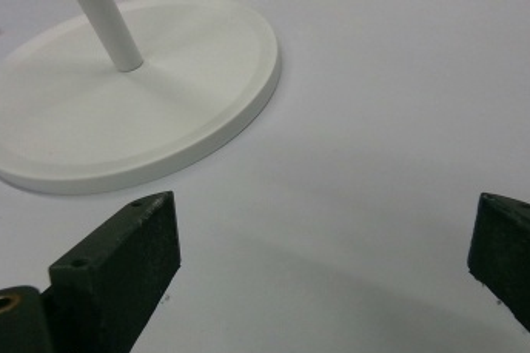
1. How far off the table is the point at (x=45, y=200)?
0.0 centimeters
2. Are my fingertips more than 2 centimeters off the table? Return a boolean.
True
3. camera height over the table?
12.6 centimeters
